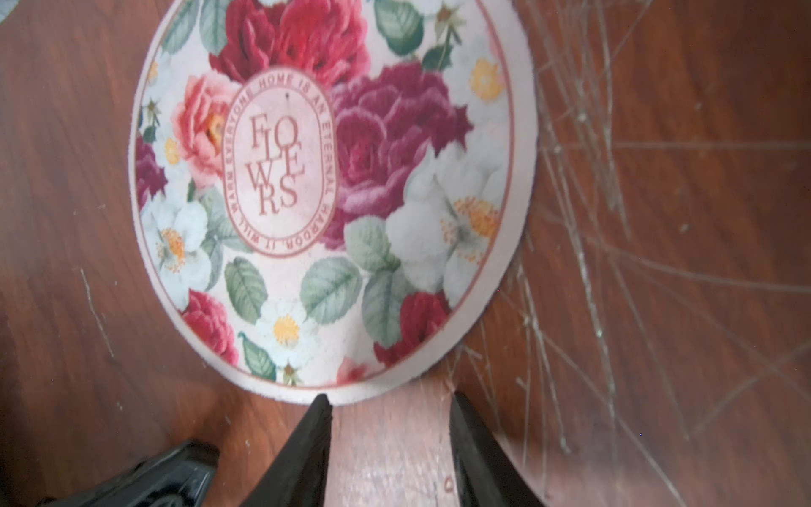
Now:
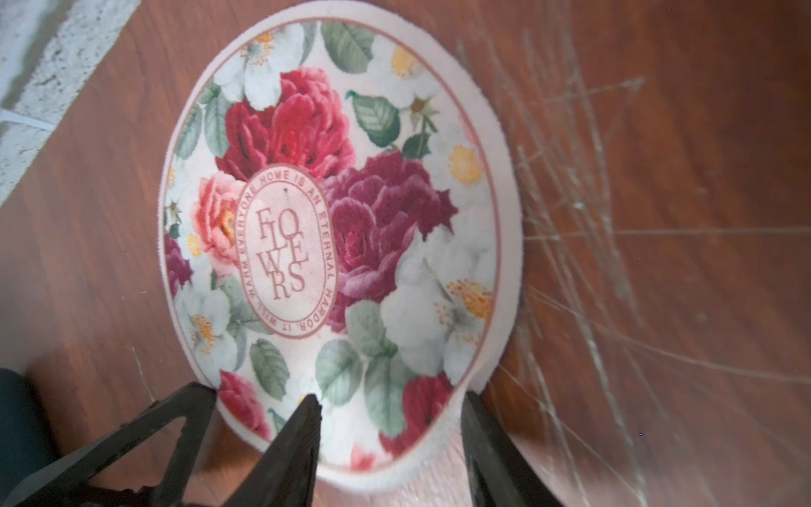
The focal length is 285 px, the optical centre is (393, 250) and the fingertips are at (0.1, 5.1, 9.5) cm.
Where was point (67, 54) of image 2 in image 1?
out of view
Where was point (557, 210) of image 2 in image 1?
[561, 122]
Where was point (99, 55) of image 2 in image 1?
out of view
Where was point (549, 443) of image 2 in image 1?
[529, 356]
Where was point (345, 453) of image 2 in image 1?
[331, 372]
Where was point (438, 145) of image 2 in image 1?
[460, 58]
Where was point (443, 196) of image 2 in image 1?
[460, 111]
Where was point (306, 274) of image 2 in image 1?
[300, 188]
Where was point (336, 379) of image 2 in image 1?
[327, 296]
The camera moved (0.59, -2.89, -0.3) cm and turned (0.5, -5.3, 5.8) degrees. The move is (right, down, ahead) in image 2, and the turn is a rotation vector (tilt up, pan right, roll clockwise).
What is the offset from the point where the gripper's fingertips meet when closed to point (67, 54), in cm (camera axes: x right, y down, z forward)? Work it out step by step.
Same point in image 1: out of view, so can't triangulate
Depth by eye ≈ 16.8 cm
Right of the camera ≈ -19.4 cm
Down from the camera ≈ -10.8 cm
From the fingertips = (right, down, depth) − fingertips = (-19.4, -10.8, 16.8) − (0.1, 5.1, 9.5) = (-19.5, -15.9, 7.3) cm
Would closing now pinch that exact spot? no
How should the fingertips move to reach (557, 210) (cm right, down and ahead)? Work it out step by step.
Same point in image 1: (561, 122)
Lens distortion: small
Corrected for the turn = (561, 122) rotated by (-0.5, 5.3, -5.8) degrees = (583, 99)
Disparity in y = 99 − 210 = -111 px
Pixels from centre = 99 − 250 = -151 px
Depth = (focal length × move down − pixels from centre × move ahead) / disparity = (285 × (-2.89) − (-151) × (-0.3)) / (-111) = (-823.65 − 45.3) / (-111) = -868.95 / (-111) = 7.8 cm
Right of the camera = (x − centre x) × depth / focal length = (557 − 393) × 7.8 / 285 = 4.5 cm
Down from the camera = (y − centre y) × depth / focal length = (210 − 250) × 7.8 / 285 = -1.1 cm
From the fingertips = (right, down, depth) − fingertips = (4.5, -1.1, 7.8) − (0.1, 5.1, 9.5) = (4.4, -6.2, -1.7) cm
Would closing now pinch that exact spot? no
